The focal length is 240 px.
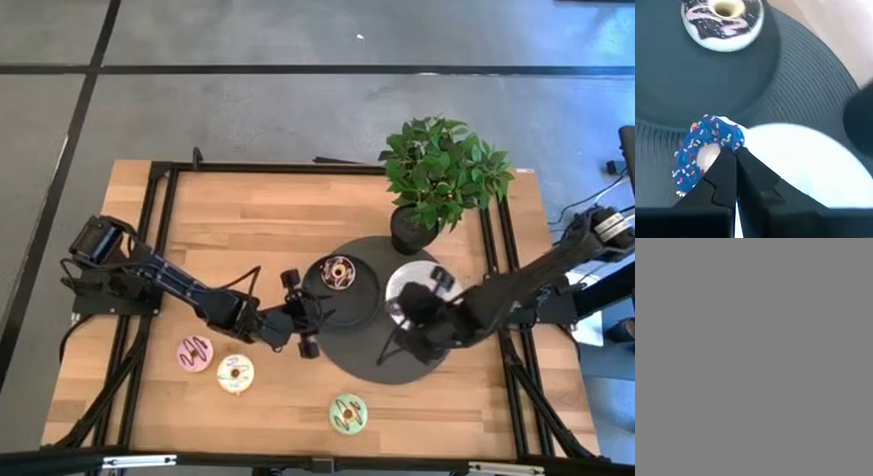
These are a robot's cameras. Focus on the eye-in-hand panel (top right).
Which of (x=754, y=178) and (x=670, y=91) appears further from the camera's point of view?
(x=670, y=91)

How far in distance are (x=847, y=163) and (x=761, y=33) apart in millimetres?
157

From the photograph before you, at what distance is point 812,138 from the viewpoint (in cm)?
24.1

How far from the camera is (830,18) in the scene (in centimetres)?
32.4

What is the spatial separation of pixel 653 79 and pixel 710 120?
12.1cm

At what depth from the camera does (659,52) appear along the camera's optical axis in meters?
0.227

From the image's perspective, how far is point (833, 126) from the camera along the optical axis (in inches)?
10.94

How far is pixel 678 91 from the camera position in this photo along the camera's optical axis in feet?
0.730

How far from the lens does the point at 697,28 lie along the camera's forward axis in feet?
0.723

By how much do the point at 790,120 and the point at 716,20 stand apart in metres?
0.126

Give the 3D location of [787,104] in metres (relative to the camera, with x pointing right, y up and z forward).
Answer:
(0.035, 0.015, 0.267)

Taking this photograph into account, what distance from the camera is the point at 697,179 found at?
120 mm

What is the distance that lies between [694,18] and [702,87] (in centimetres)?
6.5

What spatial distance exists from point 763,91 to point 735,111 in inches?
1.32

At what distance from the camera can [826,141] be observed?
242mm

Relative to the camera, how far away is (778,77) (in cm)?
27.4

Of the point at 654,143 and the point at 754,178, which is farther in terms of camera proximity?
the point at 654,143

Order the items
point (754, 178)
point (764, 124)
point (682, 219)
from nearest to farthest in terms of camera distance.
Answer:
point (682, 219) → point (754, 178) → point (764, 124)

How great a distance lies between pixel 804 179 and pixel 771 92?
95mm

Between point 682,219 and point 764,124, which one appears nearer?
point 682,219

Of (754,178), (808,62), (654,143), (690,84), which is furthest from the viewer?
(808,62)

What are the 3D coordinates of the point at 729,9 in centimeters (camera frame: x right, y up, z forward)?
(-2.4, 10.9, 23.6)

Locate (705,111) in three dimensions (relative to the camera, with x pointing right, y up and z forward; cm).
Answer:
(-4.6, 0.7, 22.4)
